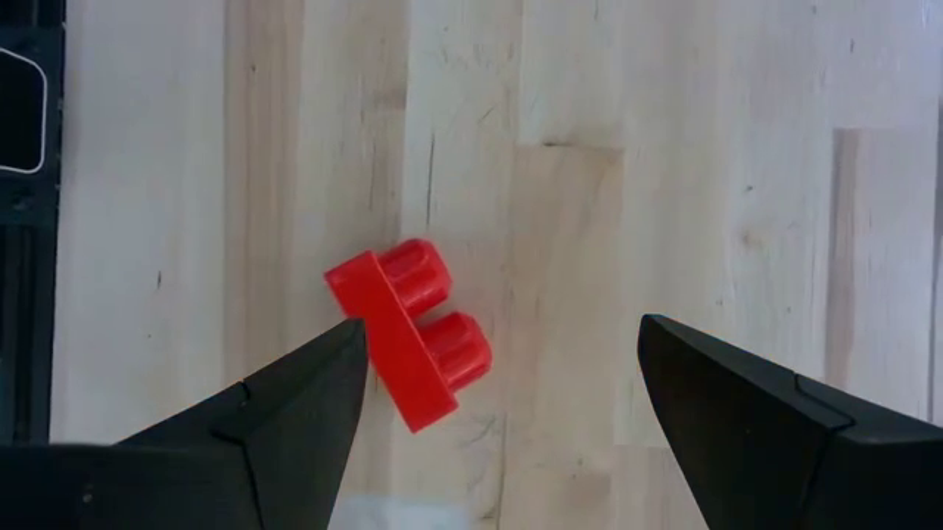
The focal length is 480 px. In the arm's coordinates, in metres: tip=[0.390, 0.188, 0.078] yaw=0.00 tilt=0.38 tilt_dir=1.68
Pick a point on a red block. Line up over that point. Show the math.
Red block: pixel (430, 358)
Going straight down, the gripper lands at: (504, 311)
Gap right in the image ~ -0.026 m
Gap up in the image ~ -0.013 m
Image right, in the arm's axes = (cos(yaw), sin(yaw)) = (cos(0.00), sin(0.00)) = (1.000, 0.000)
Image up, in the arm's axes = (-sin(yaw), cos(yaw)) = (0.000, 1.000)
Move = gap right * image right + gap up * image up = -0.026 * (1.000, 0.000) + (-0.013) * (0.000, 1.000) = (-0.026, -0.013) m
Target = tip + move = (0.390, 0.188) + (-0.026, -0.013) = (0.364, 0.175) m
Length of the move = sqrt((-0.026)**2 + (-0.013)**2) = 0.029 m
Lined up already (within 0.02 m)? 0.029 >= 0.02, so no
